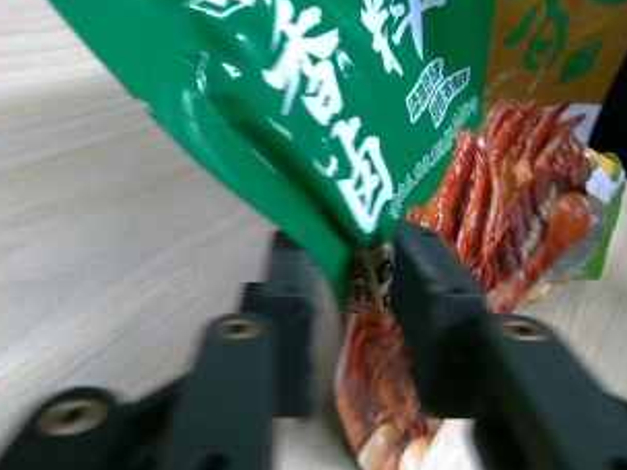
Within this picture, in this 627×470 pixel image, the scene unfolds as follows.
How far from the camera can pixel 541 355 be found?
6.4 centimetres

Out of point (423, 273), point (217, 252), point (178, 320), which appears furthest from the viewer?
point (217, 252)

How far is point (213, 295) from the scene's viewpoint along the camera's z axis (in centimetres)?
17.4

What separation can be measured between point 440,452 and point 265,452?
0.489ft

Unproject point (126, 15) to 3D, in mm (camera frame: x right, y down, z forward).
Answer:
(-27, -32, 65)

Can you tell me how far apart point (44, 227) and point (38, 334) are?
0.042m

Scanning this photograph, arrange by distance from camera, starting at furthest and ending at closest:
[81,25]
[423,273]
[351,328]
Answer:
1. [351,328]
2. [423,273]
3. [81,25]

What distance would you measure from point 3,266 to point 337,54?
0.442ft

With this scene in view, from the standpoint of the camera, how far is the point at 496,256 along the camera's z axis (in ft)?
0.513

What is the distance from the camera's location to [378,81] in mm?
94

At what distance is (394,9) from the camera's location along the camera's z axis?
9.4 cm

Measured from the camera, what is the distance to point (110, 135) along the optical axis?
0.657ft

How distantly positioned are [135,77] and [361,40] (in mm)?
45

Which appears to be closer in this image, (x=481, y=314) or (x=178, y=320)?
(x=481, y=314)

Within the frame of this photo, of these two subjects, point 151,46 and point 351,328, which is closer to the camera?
point 151,46

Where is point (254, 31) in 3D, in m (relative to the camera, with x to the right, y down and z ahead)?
(-0.010, -0.035, 0.076)

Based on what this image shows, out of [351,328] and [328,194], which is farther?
[351,328]

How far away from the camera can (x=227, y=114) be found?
0.255 feet

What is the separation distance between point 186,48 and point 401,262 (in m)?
0.059

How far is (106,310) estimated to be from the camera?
155mm

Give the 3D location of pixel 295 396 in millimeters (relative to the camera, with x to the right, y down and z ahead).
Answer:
(-3, 29, 81)

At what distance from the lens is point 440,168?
13.2 cm

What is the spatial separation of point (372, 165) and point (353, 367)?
0.055 metres
